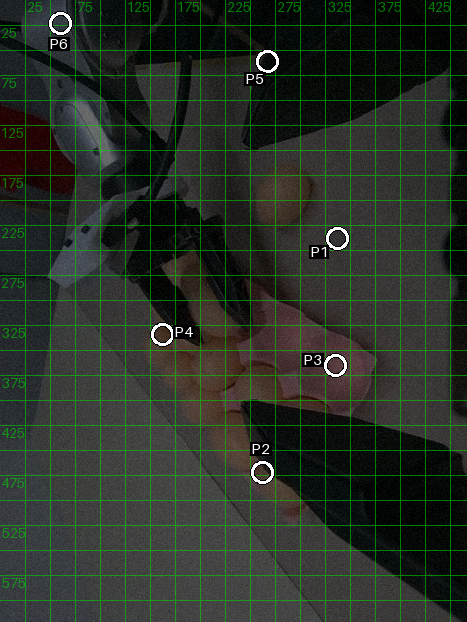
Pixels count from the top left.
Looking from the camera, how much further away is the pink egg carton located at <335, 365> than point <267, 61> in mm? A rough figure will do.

185

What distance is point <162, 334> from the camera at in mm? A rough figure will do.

378

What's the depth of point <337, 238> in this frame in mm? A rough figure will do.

270

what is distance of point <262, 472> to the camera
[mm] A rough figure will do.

264

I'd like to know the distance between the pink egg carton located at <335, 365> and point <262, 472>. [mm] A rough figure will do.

90

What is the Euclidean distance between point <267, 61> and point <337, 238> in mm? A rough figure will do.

204

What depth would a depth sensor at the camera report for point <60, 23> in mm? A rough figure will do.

225

